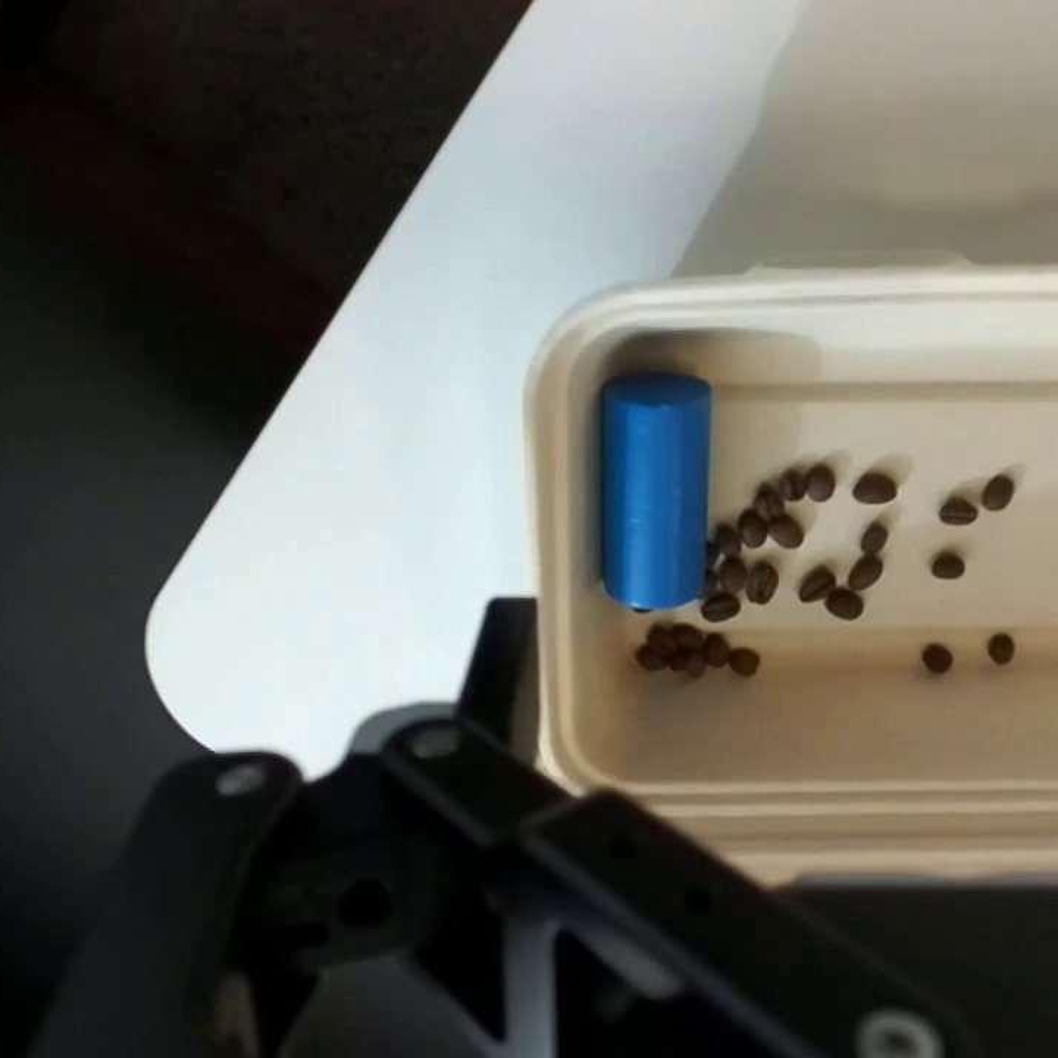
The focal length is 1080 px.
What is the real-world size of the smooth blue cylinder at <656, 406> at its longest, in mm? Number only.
64
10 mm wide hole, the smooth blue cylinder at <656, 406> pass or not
no
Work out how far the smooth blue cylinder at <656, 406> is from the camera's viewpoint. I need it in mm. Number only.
276
